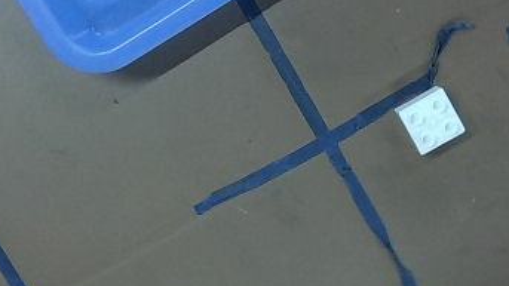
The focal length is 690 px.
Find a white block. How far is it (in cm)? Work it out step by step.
Location: (431, 119)
Endpoints: (418, 97), (444, 143)
Apparent size = √((444 - 418)² + (143 - 97)²) = 53 px
Real size ≈ 3.4 cm
Depth = focal length × real size / apparent size = 690 × 3.4 / 53 = 44.3 cm
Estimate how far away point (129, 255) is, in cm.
48.2
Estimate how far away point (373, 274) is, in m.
0.475
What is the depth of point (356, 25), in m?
0.453
